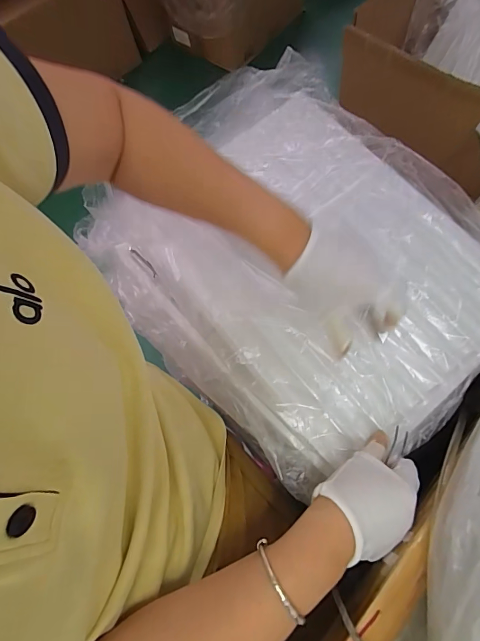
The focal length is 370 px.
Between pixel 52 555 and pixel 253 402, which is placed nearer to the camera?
pixel 52 555

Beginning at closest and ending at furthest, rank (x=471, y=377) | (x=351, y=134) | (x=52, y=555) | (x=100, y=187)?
(x=52, y=555)
(x=471, y=377)
(x=100, y=187)
(x=351, y=134)

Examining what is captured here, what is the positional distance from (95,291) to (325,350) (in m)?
0.250

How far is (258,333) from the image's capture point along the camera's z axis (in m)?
0.420

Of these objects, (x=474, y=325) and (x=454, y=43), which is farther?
(x=454, y=43)

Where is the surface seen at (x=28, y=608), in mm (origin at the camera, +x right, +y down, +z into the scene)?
(-91, 126, 173)

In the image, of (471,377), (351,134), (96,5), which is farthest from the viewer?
(96,5)

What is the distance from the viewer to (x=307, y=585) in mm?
285

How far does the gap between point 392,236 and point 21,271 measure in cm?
38.9

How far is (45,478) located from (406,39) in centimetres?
85.4

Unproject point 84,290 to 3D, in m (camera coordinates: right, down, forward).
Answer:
(-0.091, -0.018, 0.230)

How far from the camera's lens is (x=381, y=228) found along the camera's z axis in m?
0.443

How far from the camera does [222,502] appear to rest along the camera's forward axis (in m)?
0.399

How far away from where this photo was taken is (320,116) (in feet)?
1.616

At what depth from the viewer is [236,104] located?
49.4 cm

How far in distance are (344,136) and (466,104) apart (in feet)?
0.569

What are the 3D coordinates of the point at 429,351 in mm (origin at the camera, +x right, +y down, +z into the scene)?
(214, 34, 400)

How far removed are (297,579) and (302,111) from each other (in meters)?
0.530

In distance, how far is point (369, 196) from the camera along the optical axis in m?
0.458

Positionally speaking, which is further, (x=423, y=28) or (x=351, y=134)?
(x=423, y=28)

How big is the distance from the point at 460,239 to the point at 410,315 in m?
0.120

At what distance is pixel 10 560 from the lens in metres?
0.167

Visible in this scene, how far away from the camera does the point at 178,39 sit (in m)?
1.502
